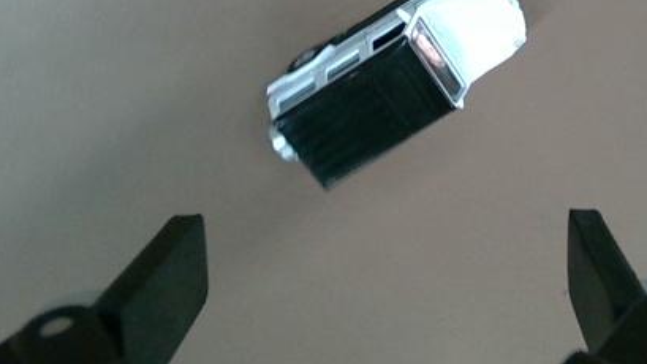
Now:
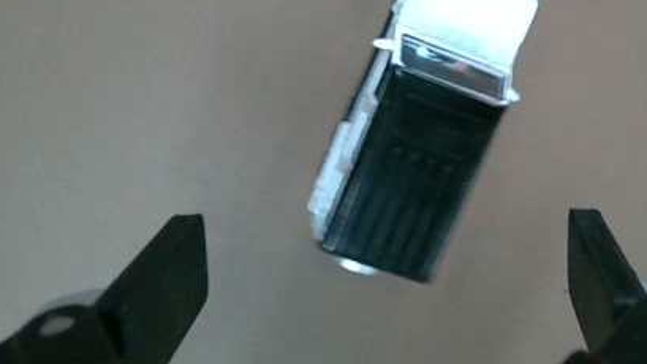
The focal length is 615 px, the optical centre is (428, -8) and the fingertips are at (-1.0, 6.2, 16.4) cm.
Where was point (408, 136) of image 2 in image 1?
[381, 87]
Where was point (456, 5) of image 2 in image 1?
[464, 20]
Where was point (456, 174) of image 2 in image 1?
[396, 132]
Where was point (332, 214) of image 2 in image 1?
[291, 106]
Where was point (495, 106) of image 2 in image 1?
[449, 104]
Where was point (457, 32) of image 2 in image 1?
[453, 38]
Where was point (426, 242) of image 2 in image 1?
[344, 162]
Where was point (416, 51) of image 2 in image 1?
[420, 34]
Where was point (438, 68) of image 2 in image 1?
[427, 55]
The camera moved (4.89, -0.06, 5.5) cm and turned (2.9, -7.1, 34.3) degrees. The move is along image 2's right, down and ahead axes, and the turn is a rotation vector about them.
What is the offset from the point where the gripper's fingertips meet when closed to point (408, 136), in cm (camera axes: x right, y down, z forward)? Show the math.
Same point in image 1: (381, 87)
Lens distortion: small
Corrected for the turn = (381, 87) rotated by (-2.9, 7.1, -34.3) degrees = (524, 106)
Shift in x = 524 − 408 = 116 px
Pixels from centre = 524 − 428 = 96 px
Depth = (focal length × move right − pixels from centre × move ahead) / shift = (615 × 4.89 − 96 × 5.5) / 116 = (3007.35 − 528) / 116 = 2479.35 / 116 = 21.4 cm
Right of the camera = (x − centre x) × depth / focal length = (408 − 428) × 21.4 / 615 = -0.7 cm
Down from the camera = (y − centre y) × depth / focal length = (136 − (-8)) × 21.4 / 615 = 5.0 cm
From the fingertips = (right, down, depth) − fingertips = (-0.7, 5.0, 21.4) − (-1.0, 6.2, 16.4) = (0.3, -1.2, 5.0) cm
Would closing now pinch that exact spot? no
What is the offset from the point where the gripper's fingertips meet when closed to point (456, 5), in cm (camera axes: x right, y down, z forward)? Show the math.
Same point in image 1: (464, 20)
Lens distortion: small
Corrected for the turn = (464, 20) rotated by (-2.9, 7.1, -34.3) degrees = (556, 2)
Shift in x = 556 − 456 = 100 px
Pixels from centre = 556 − 428 = 128 px
Depth = (focal length × move right − pixels from centre × move ahead) / shift = (615 × 4.89 − 128 × 5.5) / 100 = (3007.35 − 704) / 100 = 2303.35 / 100 = 23.0 cm
Right of the camera = (x − centre x) × depth / focal length = (456 − 428) × 23.0 / 615 = 1.0 cm
Down from the camera = (y − centre y) × depth / focal length = (5 − (-8)) × 23.0 / 615 = 0.5 cm
From the fingertips = (right, down, depth) − fingertips = (1.0, 0.5, 23.0) − (-1.0, 6.2, 16.4) = (2.0, -5.7, 6.6) cm
Would closing now pinch that exact spot? no
